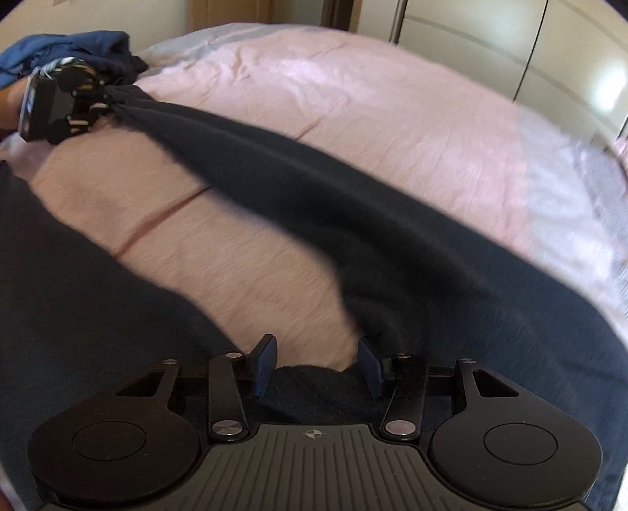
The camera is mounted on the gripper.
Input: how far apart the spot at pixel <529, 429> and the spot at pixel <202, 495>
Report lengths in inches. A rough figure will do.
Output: 3 in
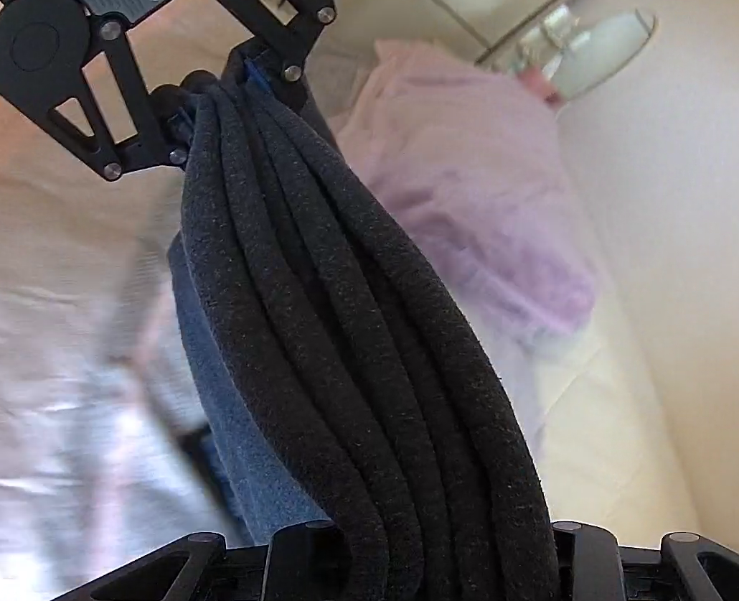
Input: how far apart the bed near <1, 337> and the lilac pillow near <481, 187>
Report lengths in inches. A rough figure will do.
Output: 27 in
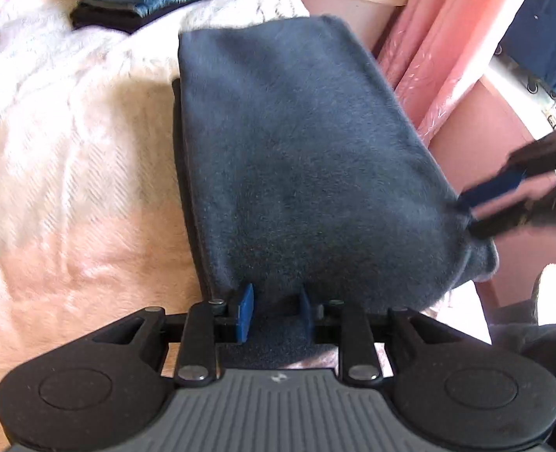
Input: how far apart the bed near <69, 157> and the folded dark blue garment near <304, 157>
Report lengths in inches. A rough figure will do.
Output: 9 in
